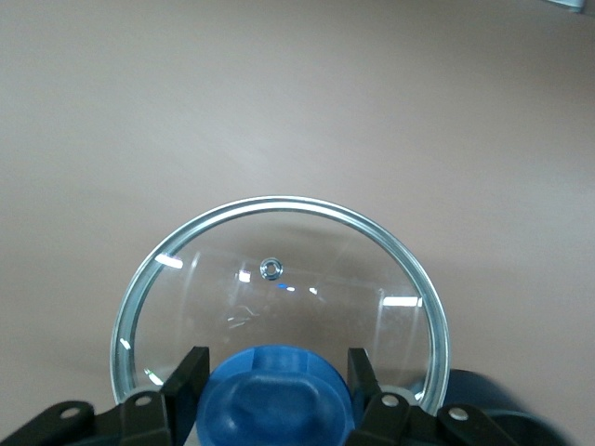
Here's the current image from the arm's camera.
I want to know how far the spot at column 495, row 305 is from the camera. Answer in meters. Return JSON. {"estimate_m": 0.369}
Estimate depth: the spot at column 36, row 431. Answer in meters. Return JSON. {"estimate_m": 0.096}
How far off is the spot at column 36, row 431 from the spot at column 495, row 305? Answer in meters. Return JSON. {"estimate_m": 0.386}
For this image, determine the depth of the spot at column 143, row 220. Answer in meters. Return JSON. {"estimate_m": 0.343}
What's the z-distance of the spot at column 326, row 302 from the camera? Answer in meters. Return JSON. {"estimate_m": 0.319}
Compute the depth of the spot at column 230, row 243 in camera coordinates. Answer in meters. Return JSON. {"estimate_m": 0.312}
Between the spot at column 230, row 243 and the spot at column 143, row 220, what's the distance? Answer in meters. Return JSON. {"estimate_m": 0.096}
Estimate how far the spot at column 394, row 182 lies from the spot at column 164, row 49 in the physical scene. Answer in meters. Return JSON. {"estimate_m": 0.247}
